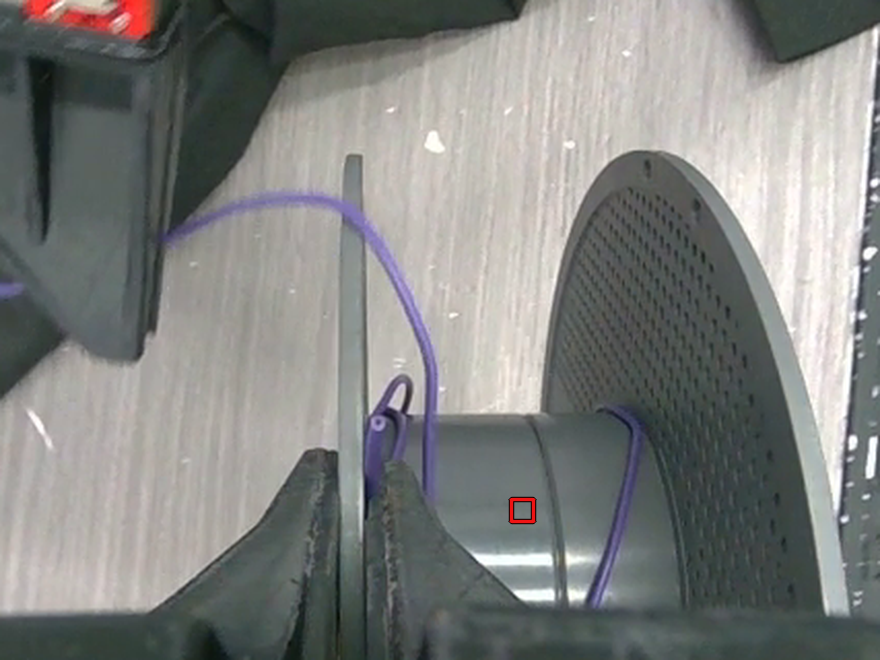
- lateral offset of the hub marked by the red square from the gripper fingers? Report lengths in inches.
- Right 1.3 inches.
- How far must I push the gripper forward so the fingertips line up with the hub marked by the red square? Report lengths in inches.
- 0.4 inches.
